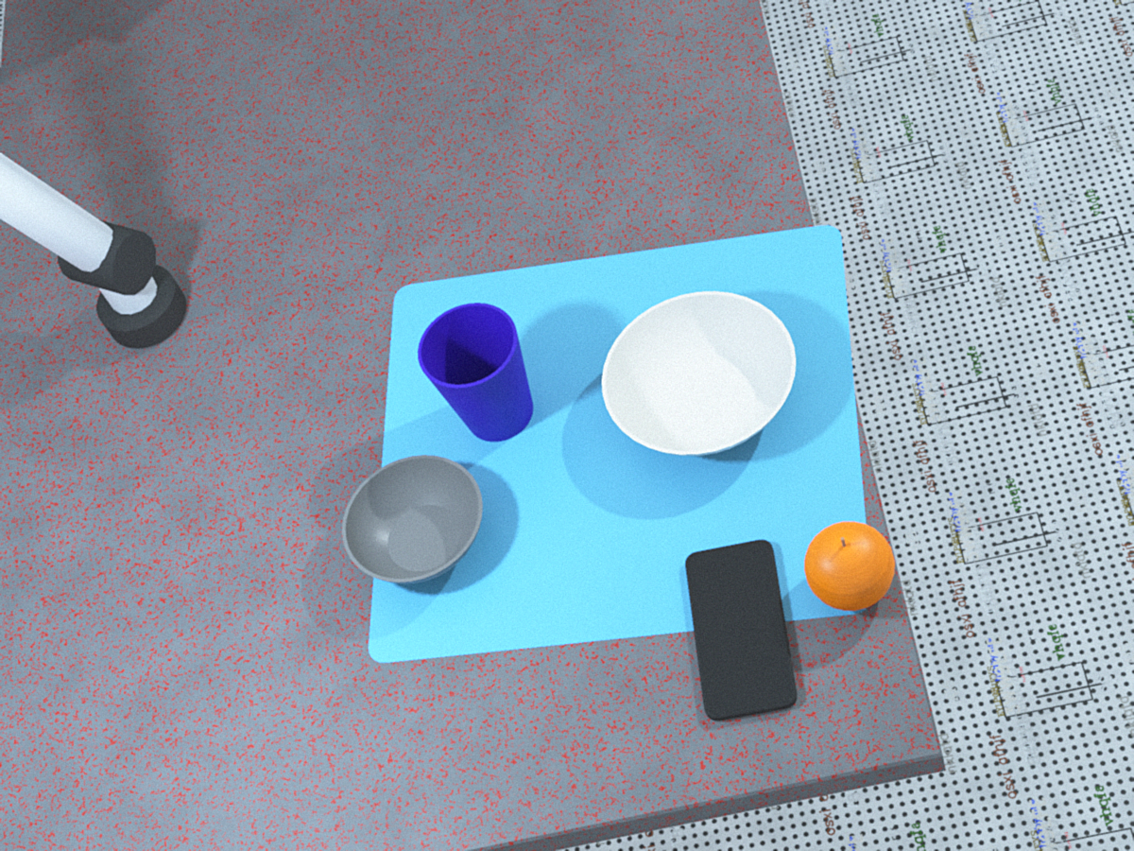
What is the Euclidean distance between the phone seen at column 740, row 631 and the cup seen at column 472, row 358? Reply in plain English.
~1.1 feet
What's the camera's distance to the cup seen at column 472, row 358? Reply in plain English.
Somewhere near 5.4 feet.
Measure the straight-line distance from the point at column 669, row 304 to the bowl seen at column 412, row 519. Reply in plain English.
Around 0.9 feet.
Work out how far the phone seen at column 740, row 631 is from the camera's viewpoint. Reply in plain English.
Close to 4.8 feet.
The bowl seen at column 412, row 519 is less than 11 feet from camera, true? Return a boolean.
true
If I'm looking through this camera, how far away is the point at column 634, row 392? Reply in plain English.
Somewhere near 5.3 feet.
